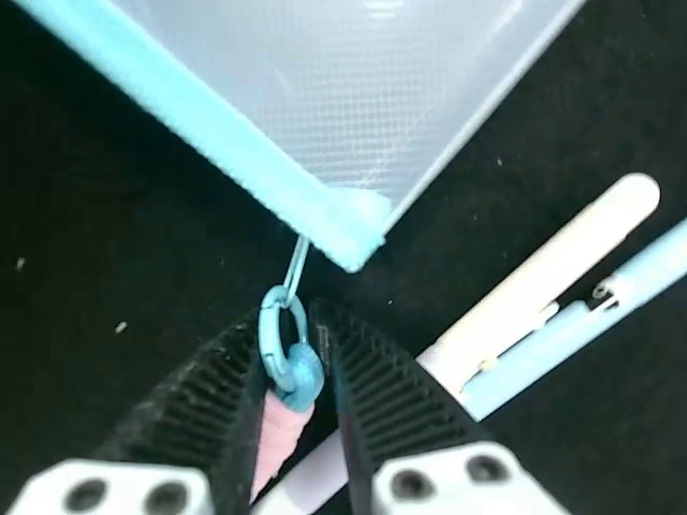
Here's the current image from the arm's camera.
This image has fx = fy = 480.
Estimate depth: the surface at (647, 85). 0.130 meters
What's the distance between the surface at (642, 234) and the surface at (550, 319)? 0.036 meters
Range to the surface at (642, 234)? 0.136 meters
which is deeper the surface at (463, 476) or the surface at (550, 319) the surface at (550, 319)
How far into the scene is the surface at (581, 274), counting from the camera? 0.132 meters
